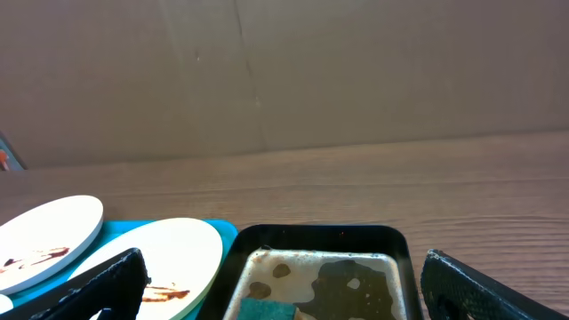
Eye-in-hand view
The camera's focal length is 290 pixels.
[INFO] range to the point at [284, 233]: 34.5 cm
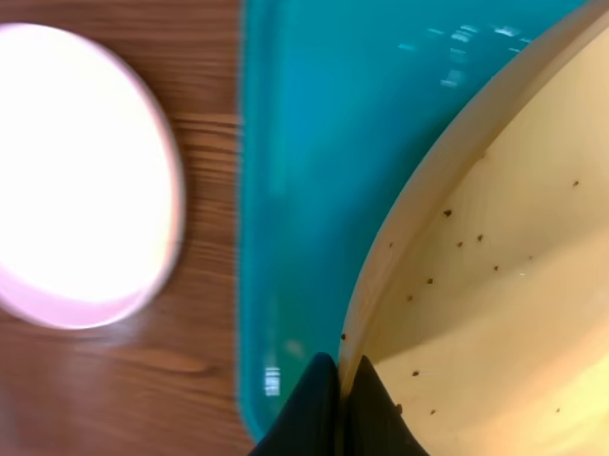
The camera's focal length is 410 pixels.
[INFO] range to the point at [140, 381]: 30.6 cm
